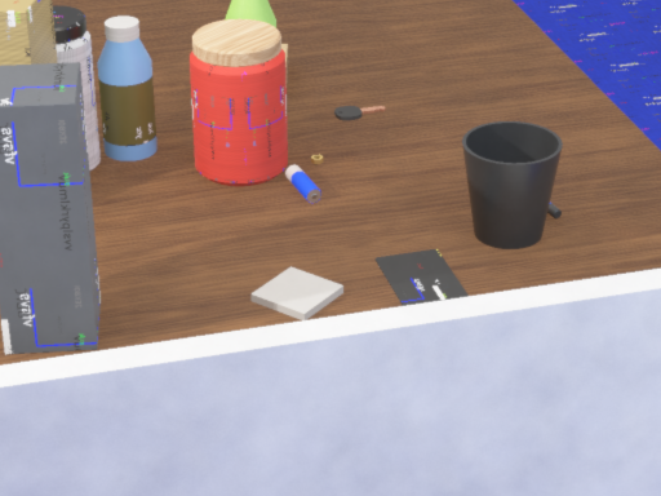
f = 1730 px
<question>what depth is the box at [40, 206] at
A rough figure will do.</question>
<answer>About 4ft</answer>
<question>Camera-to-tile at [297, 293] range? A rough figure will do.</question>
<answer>About 4ft</answer>
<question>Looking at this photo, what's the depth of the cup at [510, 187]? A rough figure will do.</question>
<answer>About 5ft</answer>
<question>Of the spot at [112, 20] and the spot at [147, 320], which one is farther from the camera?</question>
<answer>The spot at [112, 20]</answer>
